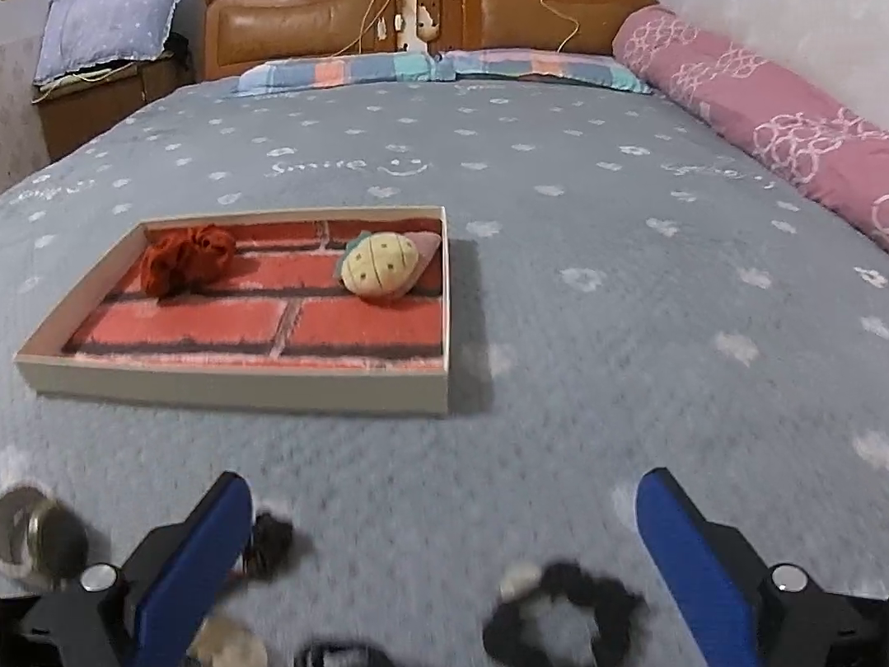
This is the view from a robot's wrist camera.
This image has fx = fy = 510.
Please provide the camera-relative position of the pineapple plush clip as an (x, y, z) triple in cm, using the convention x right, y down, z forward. [-4.5, -4.5, 37.9]
